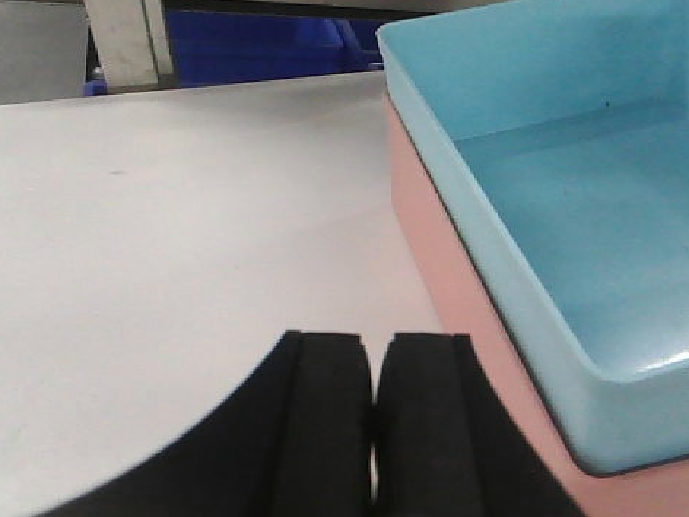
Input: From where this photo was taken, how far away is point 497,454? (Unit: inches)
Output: 3.4 inches
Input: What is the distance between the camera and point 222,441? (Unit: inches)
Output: 3.3 inches
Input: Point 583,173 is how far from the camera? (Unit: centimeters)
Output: 49.1 centimeters
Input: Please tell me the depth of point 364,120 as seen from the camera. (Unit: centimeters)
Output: 57.4 centimeters
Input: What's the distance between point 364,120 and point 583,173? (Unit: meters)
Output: 0.178 meters
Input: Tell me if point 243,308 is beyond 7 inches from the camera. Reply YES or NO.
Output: YES
